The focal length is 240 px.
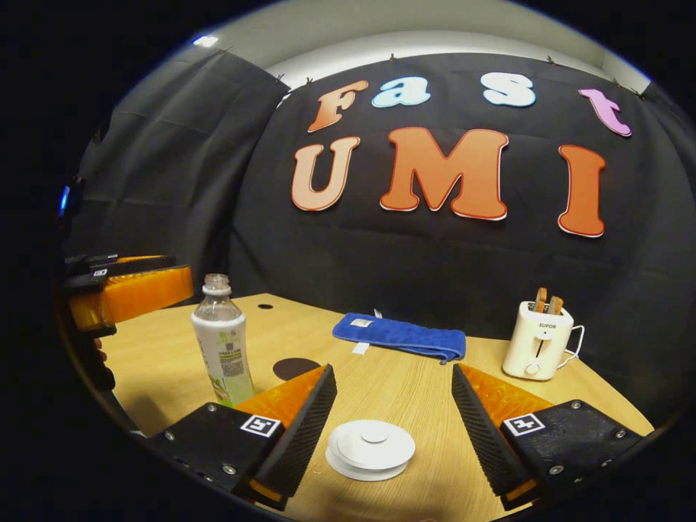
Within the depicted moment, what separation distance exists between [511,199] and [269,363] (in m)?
0.68

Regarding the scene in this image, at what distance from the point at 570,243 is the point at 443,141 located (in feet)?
1.54

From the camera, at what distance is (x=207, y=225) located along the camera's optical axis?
839 mm

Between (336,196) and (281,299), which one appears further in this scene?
(281,299)

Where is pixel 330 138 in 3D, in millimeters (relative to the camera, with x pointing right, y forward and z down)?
(-86, 755, -516)

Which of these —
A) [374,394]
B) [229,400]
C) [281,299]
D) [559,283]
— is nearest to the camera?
[229,400]

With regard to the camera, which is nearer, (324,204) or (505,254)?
(505,254)

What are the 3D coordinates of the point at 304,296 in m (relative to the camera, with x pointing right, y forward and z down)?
(-0.162, 0.818, 0.145)

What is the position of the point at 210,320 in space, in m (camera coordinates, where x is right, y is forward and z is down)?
(-0.130, 0.180, 0.059)

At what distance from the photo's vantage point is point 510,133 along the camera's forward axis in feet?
1.37

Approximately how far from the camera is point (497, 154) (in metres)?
0.45

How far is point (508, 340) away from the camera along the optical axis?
0.48 metres

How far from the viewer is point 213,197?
844mm

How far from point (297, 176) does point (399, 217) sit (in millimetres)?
457

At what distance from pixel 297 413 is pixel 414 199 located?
2.011 feet

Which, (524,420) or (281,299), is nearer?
(524,420)

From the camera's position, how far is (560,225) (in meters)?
0.37

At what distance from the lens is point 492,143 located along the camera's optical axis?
45.2 cm

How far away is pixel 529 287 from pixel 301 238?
0.73 meters

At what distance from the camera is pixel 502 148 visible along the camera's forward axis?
1.435ft

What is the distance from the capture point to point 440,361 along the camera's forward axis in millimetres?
423

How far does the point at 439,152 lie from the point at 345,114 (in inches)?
17.89

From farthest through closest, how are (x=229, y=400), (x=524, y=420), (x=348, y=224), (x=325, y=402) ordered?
(x=348, y=224) > (x=229, y=400) > (x=325, y=402) > (x=524, y=420)
